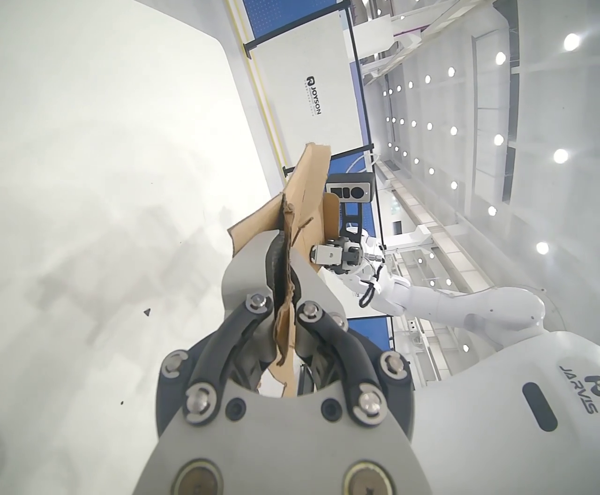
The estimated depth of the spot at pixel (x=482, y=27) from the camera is 3.38m.
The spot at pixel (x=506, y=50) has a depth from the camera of 3.15m.
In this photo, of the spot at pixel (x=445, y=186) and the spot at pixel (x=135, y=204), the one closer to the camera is the spot at pixel (x=135, y=204).
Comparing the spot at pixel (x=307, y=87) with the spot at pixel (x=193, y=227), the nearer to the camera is the spot at pixel (x=193, y=227).
